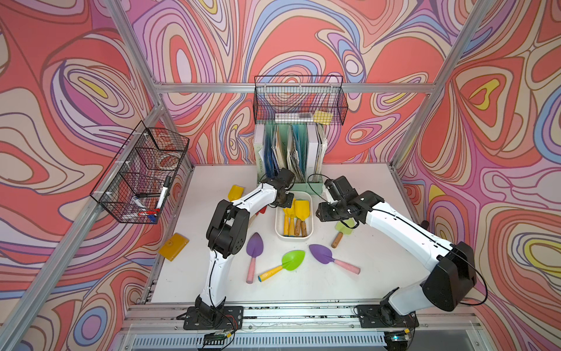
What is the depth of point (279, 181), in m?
0.812
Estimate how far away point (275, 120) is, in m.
0.852
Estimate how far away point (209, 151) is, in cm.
119.7
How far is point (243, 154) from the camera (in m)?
1.216
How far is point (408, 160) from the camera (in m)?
1.144
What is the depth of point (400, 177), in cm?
121.9
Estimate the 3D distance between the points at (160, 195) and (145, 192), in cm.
11.1
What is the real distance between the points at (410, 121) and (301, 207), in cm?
69.3
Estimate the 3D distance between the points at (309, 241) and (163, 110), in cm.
87.3
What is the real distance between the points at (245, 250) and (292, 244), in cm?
20.0
